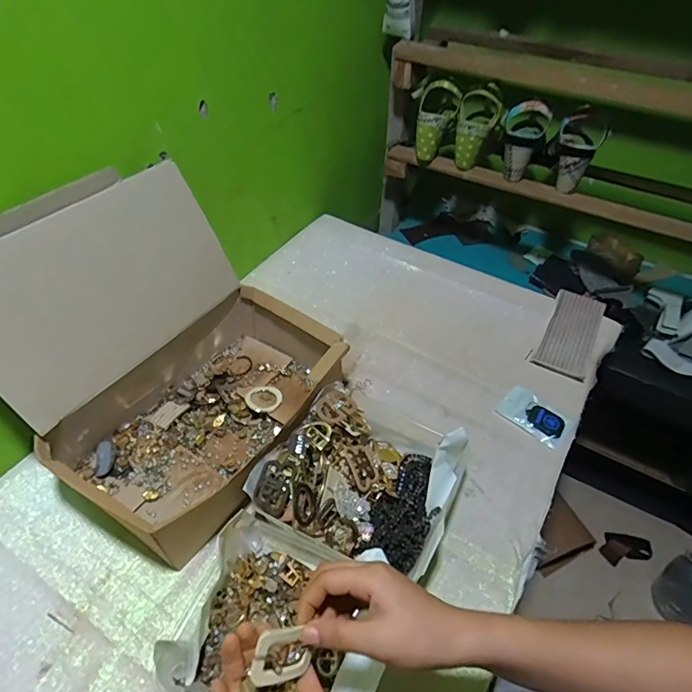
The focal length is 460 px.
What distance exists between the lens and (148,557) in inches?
20.42

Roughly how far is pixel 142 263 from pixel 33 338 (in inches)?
5.93

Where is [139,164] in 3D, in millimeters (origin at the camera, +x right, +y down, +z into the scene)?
(-263, -231, 585)

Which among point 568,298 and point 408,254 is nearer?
point 568,298

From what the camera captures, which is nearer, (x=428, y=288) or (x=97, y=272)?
(x=97, y=272)

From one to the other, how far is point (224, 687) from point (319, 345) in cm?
39.7

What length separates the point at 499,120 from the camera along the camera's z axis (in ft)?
2.895

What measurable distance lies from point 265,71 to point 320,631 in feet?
2.450

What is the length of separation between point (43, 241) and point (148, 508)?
324 millimetres

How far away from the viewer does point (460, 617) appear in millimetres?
327

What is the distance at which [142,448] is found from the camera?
59.5 cm

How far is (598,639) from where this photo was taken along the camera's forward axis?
324mm

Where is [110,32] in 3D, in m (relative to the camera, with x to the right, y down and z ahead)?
(-0.261, -0.348, 0.511)

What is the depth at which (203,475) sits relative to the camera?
0.574 metres

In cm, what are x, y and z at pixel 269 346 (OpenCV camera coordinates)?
(-11.9, 0.1, 71.7)

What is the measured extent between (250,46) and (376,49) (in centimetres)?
33.2

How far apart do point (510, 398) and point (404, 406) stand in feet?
0.514

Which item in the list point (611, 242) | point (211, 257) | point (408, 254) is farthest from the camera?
point (611, 242)

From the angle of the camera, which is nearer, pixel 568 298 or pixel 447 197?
pixel 568 298

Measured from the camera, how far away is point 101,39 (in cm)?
50.9

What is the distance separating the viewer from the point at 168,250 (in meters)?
0.595

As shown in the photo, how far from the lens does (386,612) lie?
1.029 ft

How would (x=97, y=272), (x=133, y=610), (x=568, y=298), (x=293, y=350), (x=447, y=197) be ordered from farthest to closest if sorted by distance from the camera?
(x=447, y=197), (x=568, y=298), (x=293, y=350), (x=97, y=272), (x=133, y=610)
